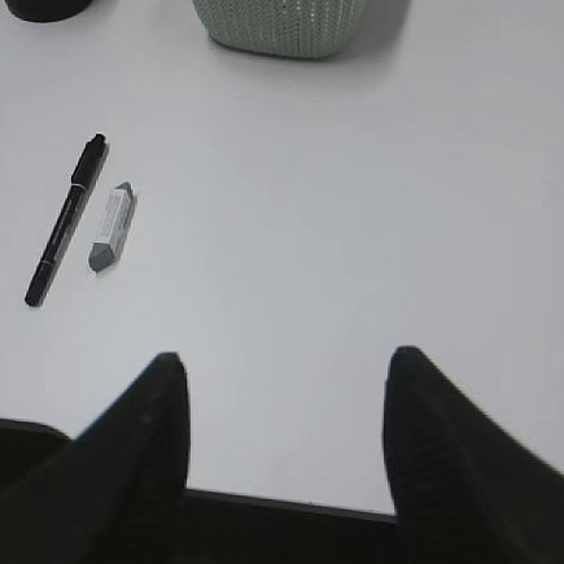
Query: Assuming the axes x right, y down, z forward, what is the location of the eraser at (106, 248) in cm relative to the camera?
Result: (-11.6, -1.1, 39.1)
